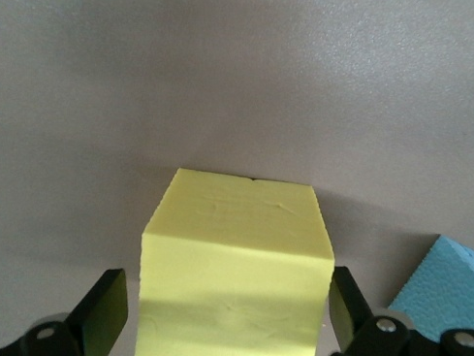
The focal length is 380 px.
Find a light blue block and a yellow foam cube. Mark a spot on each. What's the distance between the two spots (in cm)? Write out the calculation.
Light blue block: at (458, 289), depth: about 15.3 cm
Yellow foam cube: at (237, 257), depth: about 11.7 cm
Offset across the image: about 9.3 cm
Depth offset = 15.3 - 11.7 = 3.6 cm
Straight-line distance = sqrt(offset across the image^2 + depth offset^2) = sqrt(9.3^2 + 3.6^2) = 10.0 cm
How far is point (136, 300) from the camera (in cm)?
19.0
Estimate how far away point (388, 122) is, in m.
0.163
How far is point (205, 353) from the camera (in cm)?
12.5
